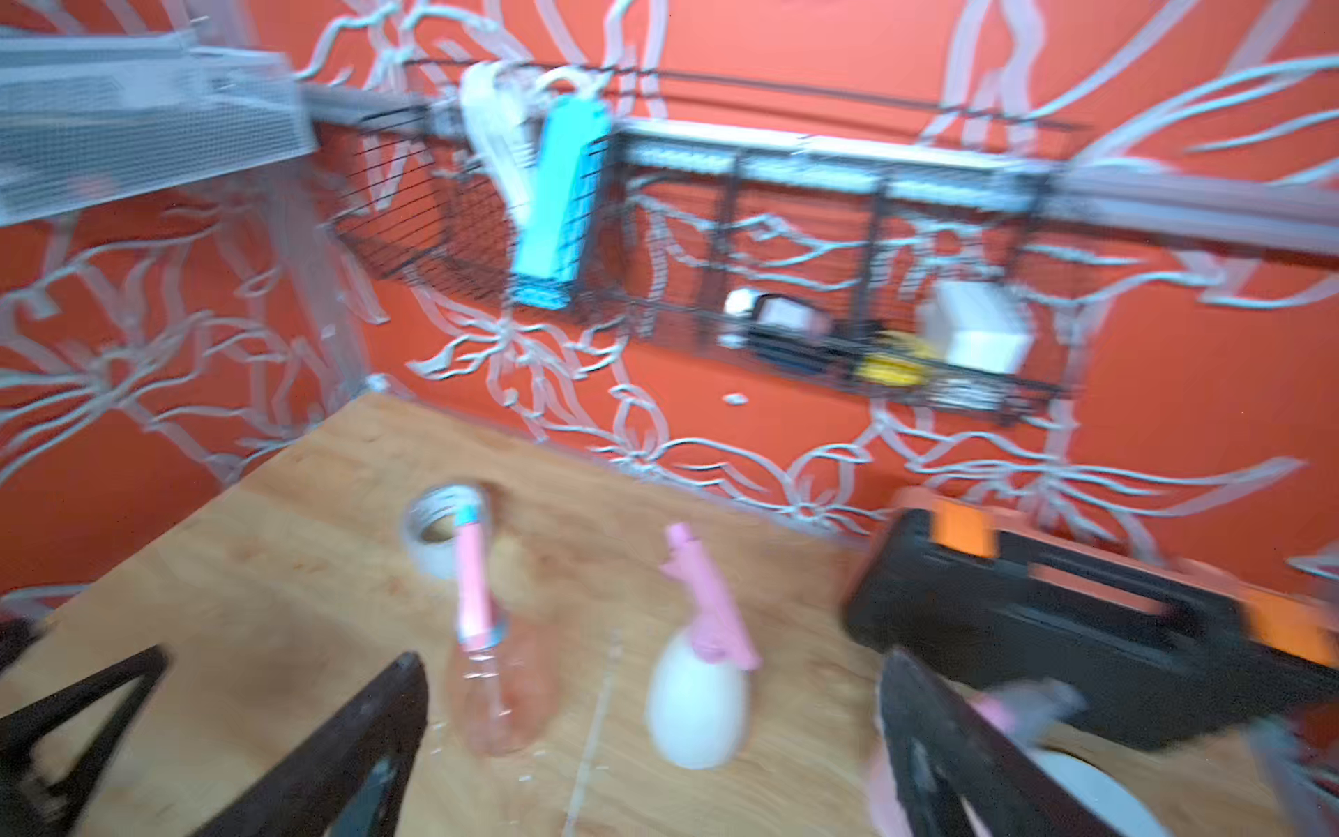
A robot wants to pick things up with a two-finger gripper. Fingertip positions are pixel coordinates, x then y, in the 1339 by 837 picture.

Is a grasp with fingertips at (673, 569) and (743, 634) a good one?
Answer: No

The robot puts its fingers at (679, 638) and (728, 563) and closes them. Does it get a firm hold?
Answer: Yes

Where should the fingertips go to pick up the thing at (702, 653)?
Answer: [[665, 617], [754, 604]]

